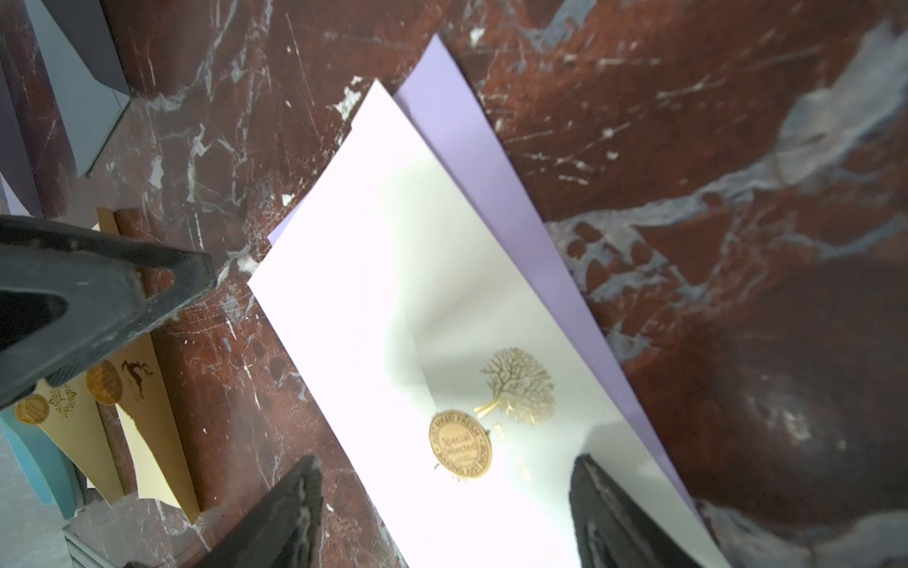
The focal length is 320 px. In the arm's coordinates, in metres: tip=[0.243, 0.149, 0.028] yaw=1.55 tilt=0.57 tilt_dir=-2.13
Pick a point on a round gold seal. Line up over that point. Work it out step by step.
Round gold seal: pixel (458, 439)
Where the gripper would land: (473, 430)
Offset right in the picture ~ -0.005 m
Offset up in the picture ~ -0.005 m
Picture right, in the arm's axes = (cos(yaw), sin(yaw)) = (cos(1.55), sin(1.55)) = (0.021, 1.000)
Picture up, in the arm's axes = (-sin(yaw), cos(yaw)) = (-1.000, 0.021)
Move = offset right * picture right + offset up * picture up = -0.005 * (0.021, 1.000) + (-0.005) * (-1.000, 0.021) = (0.005, -0.005) m
New position = tip + move = (0.243, 0.149) + (0.005, -0.005) = (0.248, 0.144) m
Distance to move = sqrt(0.005**2 + (-0.005)**2) = 0.007 m
Lined up before moving (within 0.02 m)? 0.007 < 0.02, so yes
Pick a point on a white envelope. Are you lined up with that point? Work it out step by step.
White envelope: pixel (395, 297)
Where the gripper would land: (473, 430)
Offset right in the picture ~ -0.033 m
Offset up in the picture ~ 0.041 m
Picture right, in the arm's axes = (cos(yaw), sin(yaw)) = (cos(1.55), sin(1.55)) = (0.021, 1.000)
Picture up, in the arm's axes = (-sin(yaw), cos(yaw)) = (-1.000, 0.021)
Move = offset right * picture right + offset up * picture up = -0.033 * (0.021, 1.000) + 0.041 * (-1.000, 0.021) = (-0.042, -0.032) m
New position = tip + move = (0.243, 0.149) + (-0.042, -0.032) = (0.201, 0.117) m
Distance to move = sqrt((-0.042)**2 + (-0.032)**2) = 0.053 m
Lined up (within 0.02 m)? 0.053 >= 0.02, so no
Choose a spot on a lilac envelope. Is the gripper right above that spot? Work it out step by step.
Lilac envelope: pixel (436, 99)
Where the gripper would land: (473, 430)
Offset right in the picture ~ -0.015 m
Offset up in the picture ~ 0.103 m
Picture right, in the arm's axes = (cos(yaw), sin(yaw)) = (cos(1.55), sin(1.55)) = (0.021, 1.000)
Picture up, in the arm's axes = (-sin(yaw), cos(yaw)) = (-1.000, 0.021)
Move = offset right * picture right + offset up * picture up = -0.015 * (0.021, 1.000) + 0.103 * (-1.000, 0.021) = (-0.103, -0.013) m
New position = tip + move = (0.243, 0.149) + (-0.103, -0.013) = (0.140, 0.136) m
Distance to move = sqrt((-0.103)**2 + (-0.013)**2) = 0.104 m
Lined up (within 0.02 m)? 0.104 >= 0.02, so no
